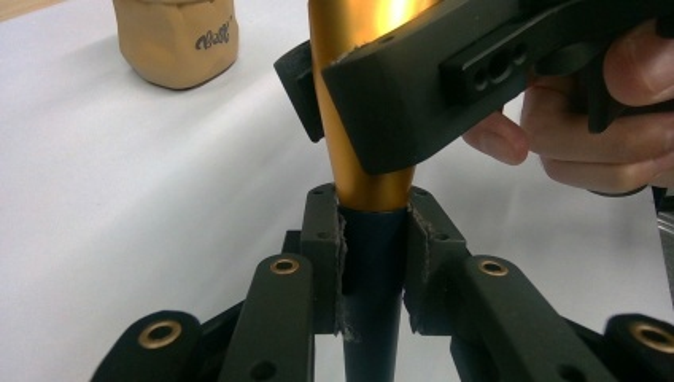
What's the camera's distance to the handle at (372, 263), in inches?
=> approx. 3.3 in
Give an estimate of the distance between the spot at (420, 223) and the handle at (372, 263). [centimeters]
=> approx. 1.5 cm
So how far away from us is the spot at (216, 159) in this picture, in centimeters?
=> approx. 21.3 cm
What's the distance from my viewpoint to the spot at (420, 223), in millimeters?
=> approx. 78 mm
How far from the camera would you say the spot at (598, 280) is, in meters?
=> approx. 0.198 m
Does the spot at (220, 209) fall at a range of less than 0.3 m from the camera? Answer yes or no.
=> yes
